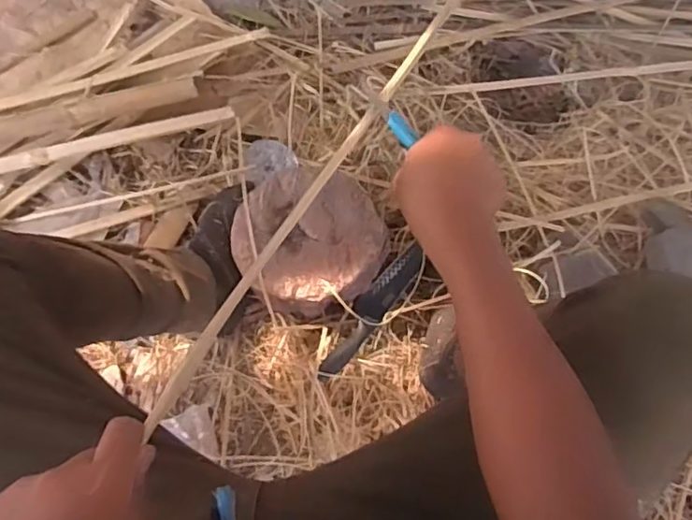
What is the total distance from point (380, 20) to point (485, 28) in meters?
0.194

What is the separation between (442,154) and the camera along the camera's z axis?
1.619ft

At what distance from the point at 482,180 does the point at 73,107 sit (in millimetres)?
763

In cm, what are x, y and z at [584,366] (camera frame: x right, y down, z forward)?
(18.3, 8.1, 46.6)

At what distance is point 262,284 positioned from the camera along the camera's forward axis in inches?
32.86

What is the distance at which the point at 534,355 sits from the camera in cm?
40.0

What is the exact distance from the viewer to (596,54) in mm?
1096

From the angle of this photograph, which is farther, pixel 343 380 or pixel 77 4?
pixel 77 4

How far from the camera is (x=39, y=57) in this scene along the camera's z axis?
1.106 metres

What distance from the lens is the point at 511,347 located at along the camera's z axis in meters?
0.409

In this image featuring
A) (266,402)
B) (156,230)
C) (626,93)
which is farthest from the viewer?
(626,93)

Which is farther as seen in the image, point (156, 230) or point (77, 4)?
point (77, 4)

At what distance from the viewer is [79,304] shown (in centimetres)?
61.7

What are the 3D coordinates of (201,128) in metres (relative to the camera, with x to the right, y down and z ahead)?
(-0.246, -0.224, 1.037)

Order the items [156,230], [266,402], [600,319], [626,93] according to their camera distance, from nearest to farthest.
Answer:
[600,319], [266,402], [156,230], [626,93]

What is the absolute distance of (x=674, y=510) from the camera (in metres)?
0.792

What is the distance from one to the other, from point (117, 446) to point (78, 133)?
795mm

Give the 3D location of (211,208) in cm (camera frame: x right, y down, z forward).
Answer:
(-20.4, -7.9, 92.6)

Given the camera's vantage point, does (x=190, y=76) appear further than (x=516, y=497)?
Yes

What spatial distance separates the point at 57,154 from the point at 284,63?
412 millimetres

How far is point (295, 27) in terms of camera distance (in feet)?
3.739

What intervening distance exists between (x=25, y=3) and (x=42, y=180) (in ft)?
1.366

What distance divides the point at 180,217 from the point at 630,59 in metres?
0.821
